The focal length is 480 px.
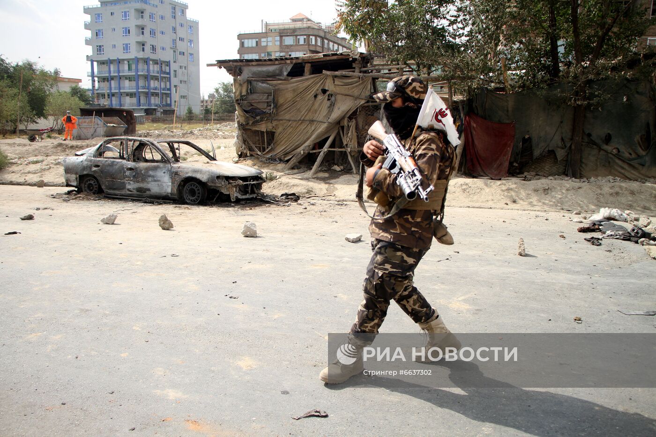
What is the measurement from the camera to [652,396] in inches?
102

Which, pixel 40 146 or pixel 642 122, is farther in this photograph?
pixel 40 146

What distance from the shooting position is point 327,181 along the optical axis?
13.7 metres

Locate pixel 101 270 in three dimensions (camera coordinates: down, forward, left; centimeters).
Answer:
(52, 480, 226)

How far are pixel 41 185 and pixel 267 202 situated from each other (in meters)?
6.87

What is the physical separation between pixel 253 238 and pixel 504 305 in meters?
3.61

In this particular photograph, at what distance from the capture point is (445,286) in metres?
4.49

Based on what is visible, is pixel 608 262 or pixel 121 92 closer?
pixel 608 262

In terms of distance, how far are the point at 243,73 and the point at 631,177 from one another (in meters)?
11.5

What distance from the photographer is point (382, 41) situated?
1305 cm

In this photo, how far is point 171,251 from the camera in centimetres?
565

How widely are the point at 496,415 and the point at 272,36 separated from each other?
84.1 meters

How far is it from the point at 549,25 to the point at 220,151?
1307 cm

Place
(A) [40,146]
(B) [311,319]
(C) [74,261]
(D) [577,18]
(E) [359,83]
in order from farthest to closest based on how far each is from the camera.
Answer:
(A) [40,146] → (E) [359,83] → (D) [577,18] → (C) [74,261] → (B) [311,319]

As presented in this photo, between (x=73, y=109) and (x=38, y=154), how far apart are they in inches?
912

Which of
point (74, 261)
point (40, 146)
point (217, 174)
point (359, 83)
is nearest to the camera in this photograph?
point (74, 261)

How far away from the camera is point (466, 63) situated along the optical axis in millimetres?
11961

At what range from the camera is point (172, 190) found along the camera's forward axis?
988cm

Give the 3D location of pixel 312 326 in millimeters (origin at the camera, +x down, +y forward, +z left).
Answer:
(792, 3514, 115)

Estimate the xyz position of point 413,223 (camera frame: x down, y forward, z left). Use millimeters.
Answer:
(25, 2609, -462)

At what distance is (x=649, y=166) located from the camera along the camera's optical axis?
12.4 metres

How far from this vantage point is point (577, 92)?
12.0 m

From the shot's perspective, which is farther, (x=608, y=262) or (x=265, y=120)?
(x=265, y=120)
